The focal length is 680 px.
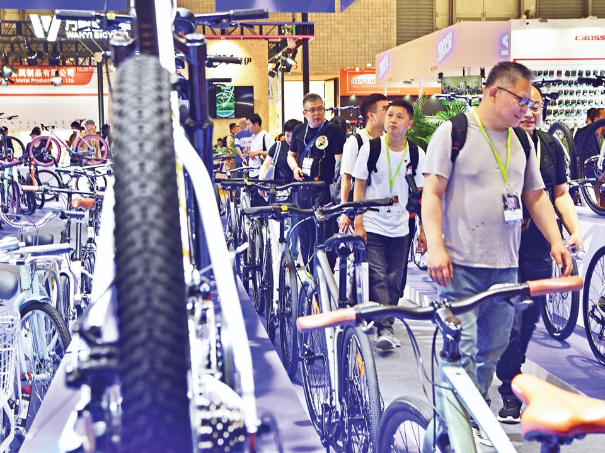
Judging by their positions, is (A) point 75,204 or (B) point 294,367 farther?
(A) point 75,204

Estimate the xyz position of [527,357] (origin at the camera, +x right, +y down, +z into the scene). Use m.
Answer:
(1.55, 0.90, 4.64)

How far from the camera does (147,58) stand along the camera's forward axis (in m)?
1.11

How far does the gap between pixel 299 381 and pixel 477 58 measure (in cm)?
857

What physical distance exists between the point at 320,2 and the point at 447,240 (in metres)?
5.13

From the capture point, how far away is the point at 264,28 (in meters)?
23.0

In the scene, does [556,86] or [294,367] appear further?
[556,86]

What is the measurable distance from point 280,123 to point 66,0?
49.1 feet

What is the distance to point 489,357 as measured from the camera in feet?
9.17

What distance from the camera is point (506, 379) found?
3619 millimetres

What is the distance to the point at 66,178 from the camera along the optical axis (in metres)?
13.4

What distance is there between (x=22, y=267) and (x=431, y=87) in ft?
67.9

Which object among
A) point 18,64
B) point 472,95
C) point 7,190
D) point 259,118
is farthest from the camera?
point 18,64

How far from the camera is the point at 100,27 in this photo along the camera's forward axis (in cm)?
204

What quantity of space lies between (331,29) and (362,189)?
67.9 ft

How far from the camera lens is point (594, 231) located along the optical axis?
500 centimetres

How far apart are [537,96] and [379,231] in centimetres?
131

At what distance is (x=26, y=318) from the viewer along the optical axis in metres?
3.51

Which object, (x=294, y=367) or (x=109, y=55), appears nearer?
(x=109, y=55)

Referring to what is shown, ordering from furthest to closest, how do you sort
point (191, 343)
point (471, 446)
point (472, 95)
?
point (472, 95), point (471, 446), point (191, 343)

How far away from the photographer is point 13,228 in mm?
11368

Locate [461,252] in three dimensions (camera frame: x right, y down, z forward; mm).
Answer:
(666, 110, 2826)

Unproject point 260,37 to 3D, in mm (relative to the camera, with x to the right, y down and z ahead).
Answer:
(-1152, -5217, 18718)
